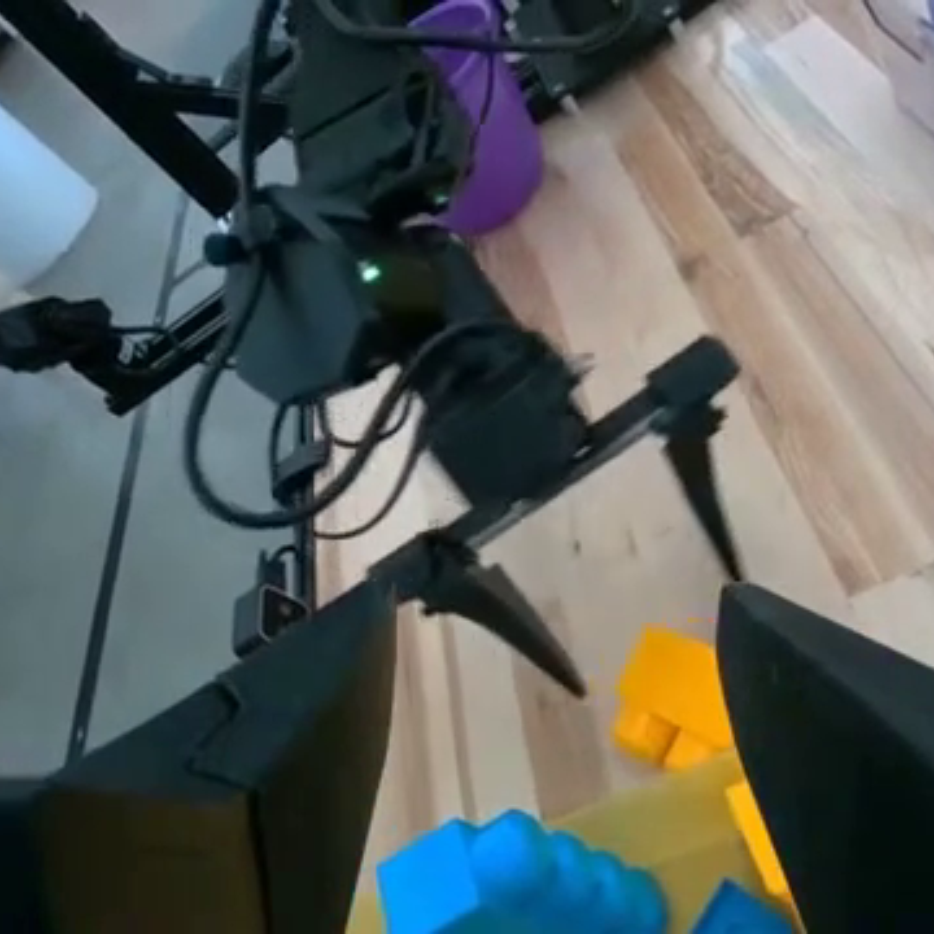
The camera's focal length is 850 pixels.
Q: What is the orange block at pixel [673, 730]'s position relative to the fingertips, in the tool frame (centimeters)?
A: right by 7.4 centimeters / down by 18.5 centimeters / forward by 21.8 centimeters
